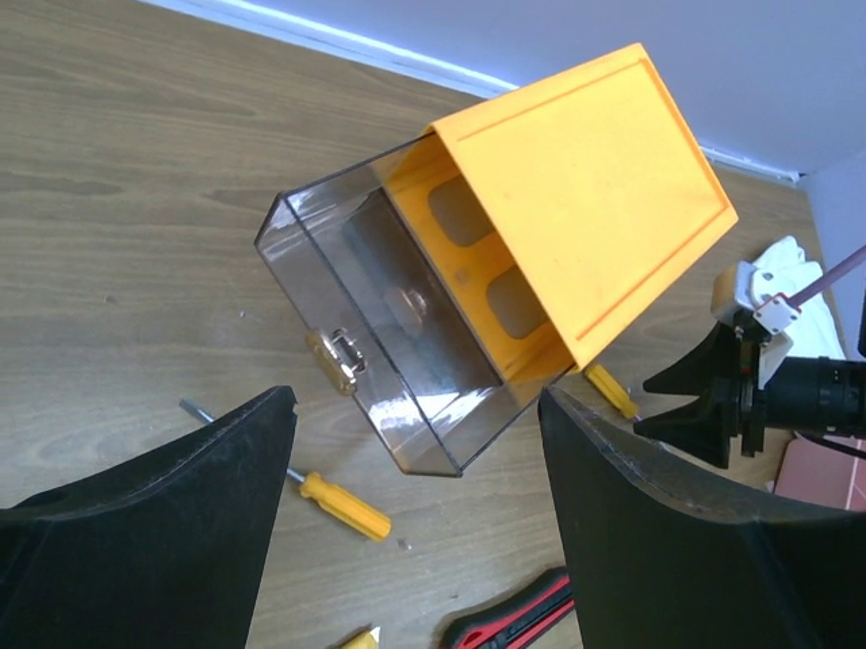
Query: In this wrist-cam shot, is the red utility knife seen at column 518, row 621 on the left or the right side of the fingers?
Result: The red utility knife seen at column 518, row 621? right.
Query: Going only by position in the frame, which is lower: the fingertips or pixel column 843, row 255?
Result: The fingertips are lower in the frame.
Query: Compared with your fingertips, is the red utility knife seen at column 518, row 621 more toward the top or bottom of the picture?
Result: The red utility knife seen at column 518, row 621 is nearer the bottom of the picture than the fingertips.
